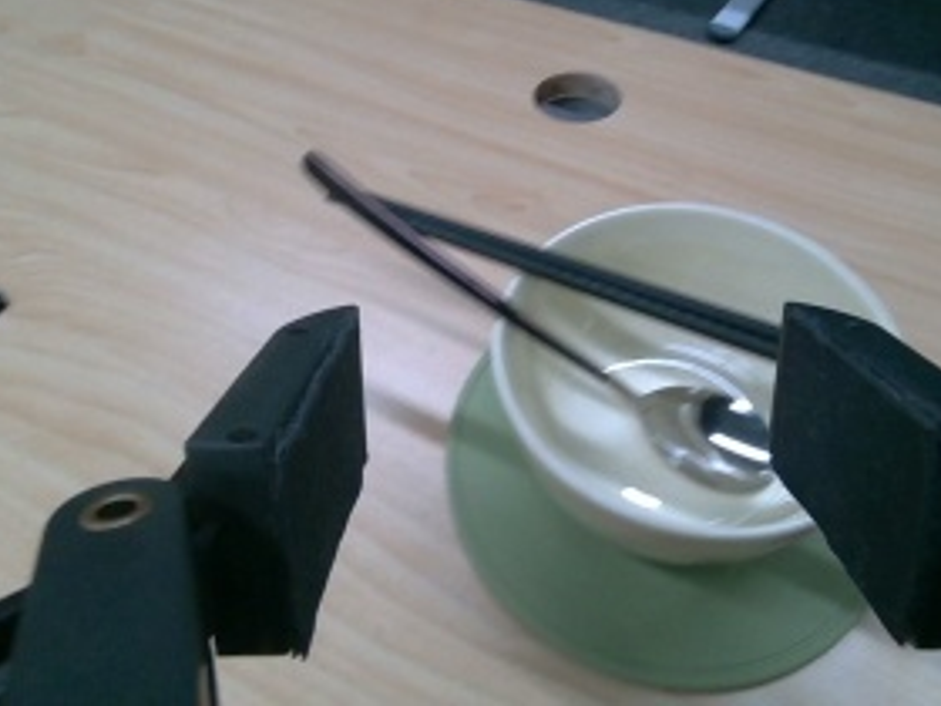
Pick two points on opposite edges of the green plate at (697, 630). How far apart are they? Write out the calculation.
Real size ≈ 13.2 cm
Opposite edges: (449, 470), (814, 657)
Size in the image = √((814 - 449)² + (657 - 470)²) = 410 px
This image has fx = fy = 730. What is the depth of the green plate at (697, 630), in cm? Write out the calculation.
Distance = focal length × real size / size in the image = 730 × 13.2 / 410 = 23.5 cm
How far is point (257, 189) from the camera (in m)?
0.37
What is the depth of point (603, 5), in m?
1.71
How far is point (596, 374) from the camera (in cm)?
24.5
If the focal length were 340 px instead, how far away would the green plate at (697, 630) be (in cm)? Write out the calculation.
Distance = focal length × real size / size in the image = 340 × 13.2 / 410 = 10.9 cm
